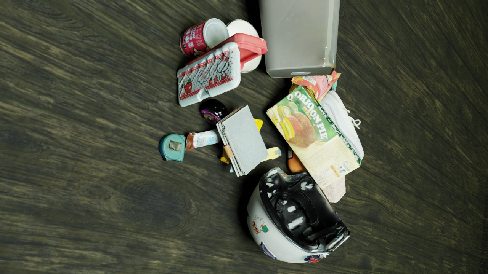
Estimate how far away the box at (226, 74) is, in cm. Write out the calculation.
Endpoints: (177, 96), (265, 42)
True size ≈ 20.0 cm
Size in pixels = √((265 - 177)² + (96 - 42)²) = 103 px
Focal length ≈ 350 px
Distance from the camera = focal length × true size / size in pixels = 350 × 20.0 / 103 = 68.0 cm
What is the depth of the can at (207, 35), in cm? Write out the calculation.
Endpoints: (181, 49), (224, 23)
True size ≈ 10.4 cm
Size in pixels = √((224 - 181)² + (49 - 23)²) = 50 px
Distance from the camera = focal length × true size / size in pixels = 350 × 10.4 / 50 = 72.8 cm
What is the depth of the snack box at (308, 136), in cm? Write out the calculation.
Endpoints: (284, 97), (342, 175)
True size ≈ 24.2 cm
Size in pixels = √((342 - 284)² + (175 - 97)²) = 97 px
Distance from the camera = focal length × true size / size in pixels = 350 × 24.2 / 97 = 87.3 cm
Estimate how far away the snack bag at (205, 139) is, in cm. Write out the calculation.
Endpoints: (185, 142), (219, 134)
True size ≈ 7.6 cm
Size in pixels = √((219 - 185)² + (142 - 134)²) = 35 px
Distance from the camera = focal length × true size / size in pixels = 350 × 7.6 / 35 = 76.0 cm
